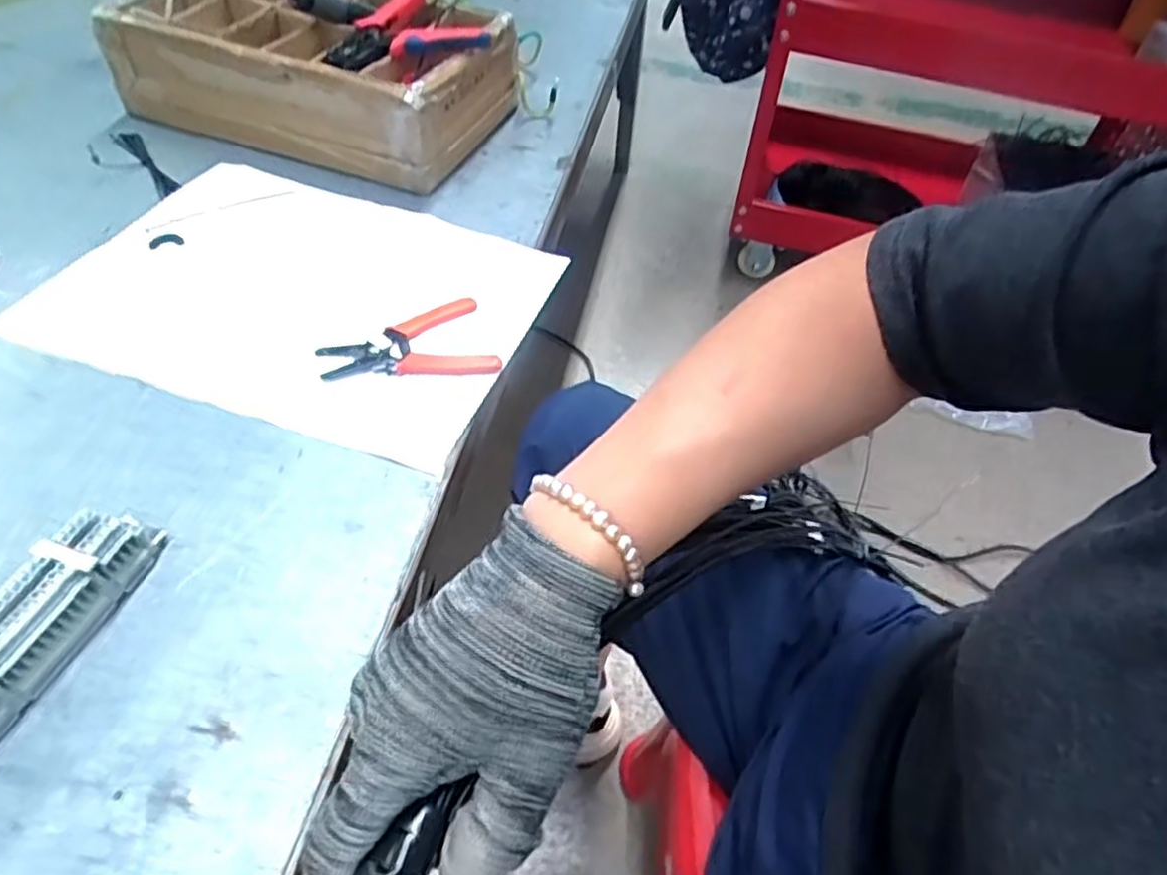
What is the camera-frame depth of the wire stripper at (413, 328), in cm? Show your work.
Edge pixels: (316, 355), (476, 302)
True span parallel to the image plane ≈ 15.2 cm
Apparent span = √((476 − 316)² + (355 − 302)²) = 169 px
Focal length ≈ 730 px
Distance from the camera = focal length × true span / apparent span = 730 × 15.2 / 169 = 65.7 cm
